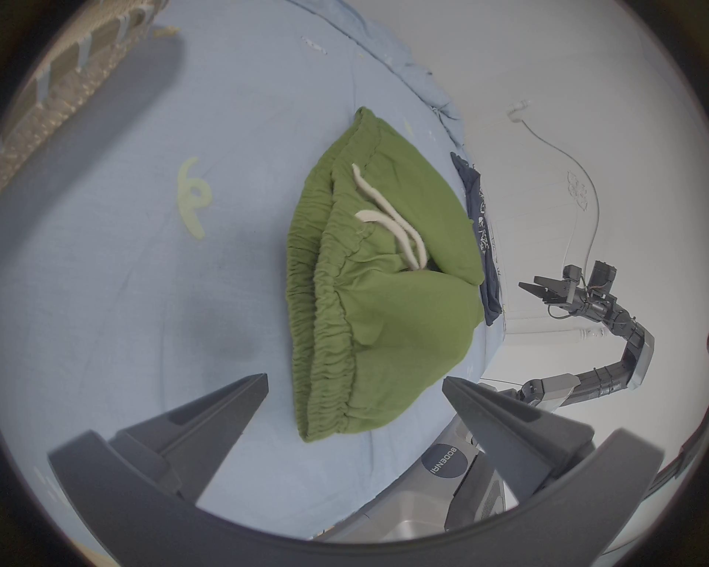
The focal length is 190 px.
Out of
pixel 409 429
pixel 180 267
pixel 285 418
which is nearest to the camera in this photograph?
pixel 180 267

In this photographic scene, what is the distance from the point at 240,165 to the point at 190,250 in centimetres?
6.7

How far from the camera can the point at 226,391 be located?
0.203 feet

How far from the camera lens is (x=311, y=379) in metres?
0.108

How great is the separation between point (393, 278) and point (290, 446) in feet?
0.466

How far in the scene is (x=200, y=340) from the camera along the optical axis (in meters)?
0.082

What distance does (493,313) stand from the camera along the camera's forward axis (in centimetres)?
52.6

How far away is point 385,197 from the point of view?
0.567ft

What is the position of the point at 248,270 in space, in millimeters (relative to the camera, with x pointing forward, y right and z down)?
(106, -64, -8)

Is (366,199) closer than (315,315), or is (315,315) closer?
(315,315)

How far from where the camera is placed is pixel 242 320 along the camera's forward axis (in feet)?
0.326

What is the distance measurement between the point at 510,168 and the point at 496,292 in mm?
795

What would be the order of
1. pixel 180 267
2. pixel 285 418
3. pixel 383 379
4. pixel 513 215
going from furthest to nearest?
pixel 513 215
pixel 383 379
pixel 285 418
pixel 180 267

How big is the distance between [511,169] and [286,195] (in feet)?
4.226

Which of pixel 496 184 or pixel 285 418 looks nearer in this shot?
pixel 285 418

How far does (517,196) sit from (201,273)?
1.275 metres

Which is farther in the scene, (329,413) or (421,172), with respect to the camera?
(421,172)

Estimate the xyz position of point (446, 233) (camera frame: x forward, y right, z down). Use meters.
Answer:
(0.221, 0.113, -0.062)

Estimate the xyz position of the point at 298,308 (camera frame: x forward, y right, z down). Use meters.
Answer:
(0.114, -0.035, 0.015)

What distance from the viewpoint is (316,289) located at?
0.111 m

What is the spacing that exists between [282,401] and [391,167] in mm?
232

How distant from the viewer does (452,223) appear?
231mm

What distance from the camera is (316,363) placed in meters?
0.106
